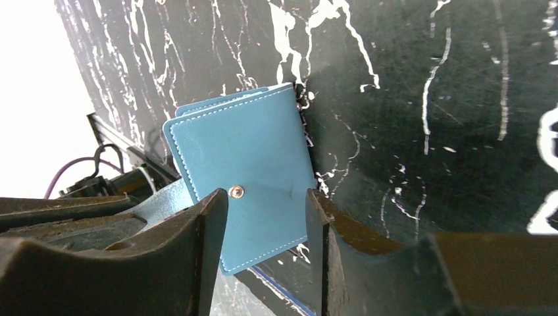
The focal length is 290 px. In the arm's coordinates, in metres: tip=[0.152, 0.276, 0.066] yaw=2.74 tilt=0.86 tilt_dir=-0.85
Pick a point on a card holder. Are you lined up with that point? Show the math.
Card holder: pixel (235, 133)
Going straight down, the gripper lands at: (327, 158)
Gap right in the picture ~ -0.033 m
Gap up in the picture ~ 0.021 m
Picture right, in the arm's axes = (cos(yaw), sin(yaw)) = (cos(2.74), sin(2.74)) = (-0.920, 0.391)
Picture up, in the arm's axes = (-sin(yaw), cos(yaw)) = (-0.391, -0.920)
Move = gap right * picture right + gap up * picture up = -0.033 * (-0.920, 0.391) + 0.021 * (-0.391, -0.920) = (0.022, -0.032) m
Goal = tip + move = (0.152, 0.276) + (0.022, -0.032) = (0.174, 0.244) m
Distance to move = sqrt(0.022**2 + (-0.032)**2) = 0.039 m
Lined up (within 0.02 m)? 0.039 >= 0.02, so no
